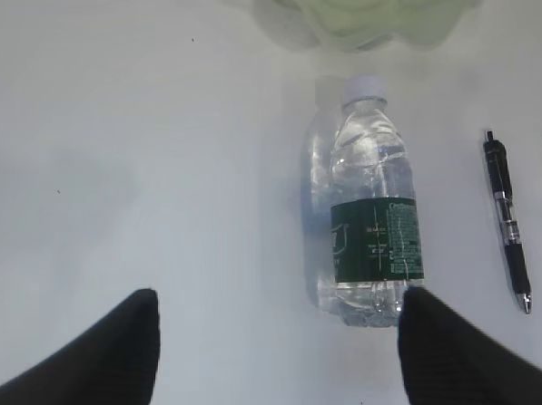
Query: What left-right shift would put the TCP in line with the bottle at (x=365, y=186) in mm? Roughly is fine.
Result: About 59 millimetres to the right, I think.
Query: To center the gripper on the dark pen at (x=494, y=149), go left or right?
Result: Right!
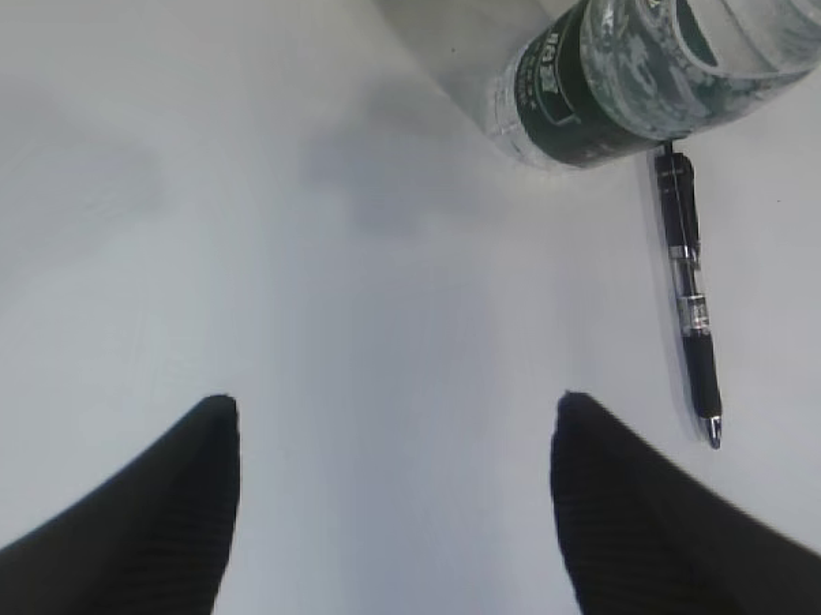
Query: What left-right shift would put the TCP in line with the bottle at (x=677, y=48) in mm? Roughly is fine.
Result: About 77 millimetres to the right, I think.
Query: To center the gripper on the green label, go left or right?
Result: Right!
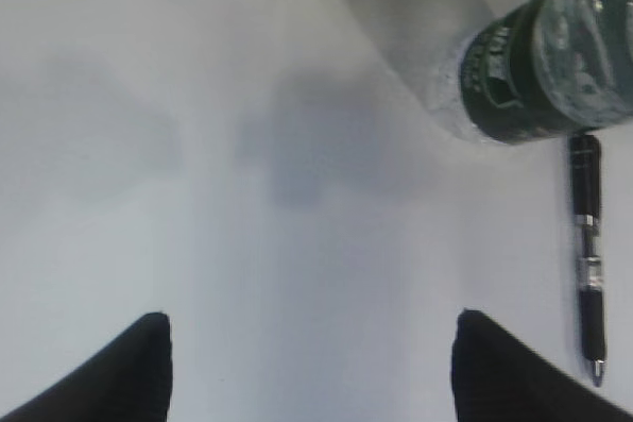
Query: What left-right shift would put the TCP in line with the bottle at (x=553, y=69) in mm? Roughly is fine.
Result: About 81 millimetres to the right, I think.
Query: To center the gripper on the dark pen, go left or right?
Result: Right!
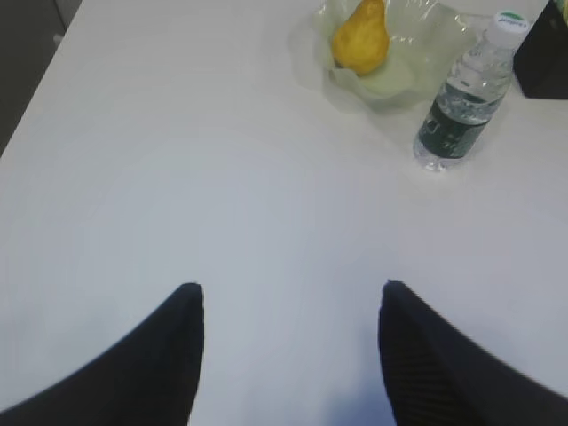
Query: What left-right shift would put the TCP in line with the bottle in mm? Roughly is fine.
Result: About 169 millimetres to the right, I think.
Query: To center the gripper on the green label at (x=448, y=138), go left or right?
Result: Right!
